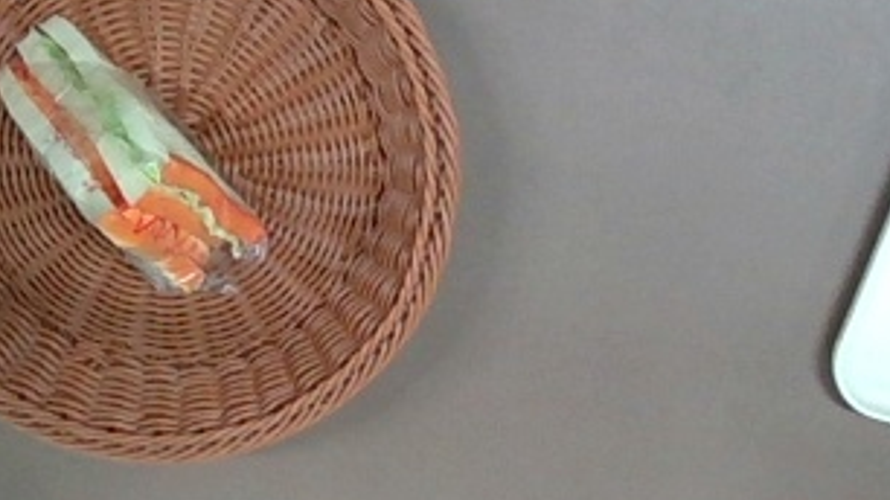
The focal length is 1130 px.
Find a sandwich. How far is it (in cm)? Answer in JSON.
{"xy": [126, 155], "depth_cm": 49.0}
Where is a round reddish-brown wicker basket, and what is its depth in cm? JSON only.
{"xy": [350, 45], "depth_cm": 56.7}
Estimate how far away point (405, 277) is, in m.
0.54
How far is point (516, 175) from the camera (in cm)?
59.5
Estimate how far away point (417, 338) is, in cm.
60.7
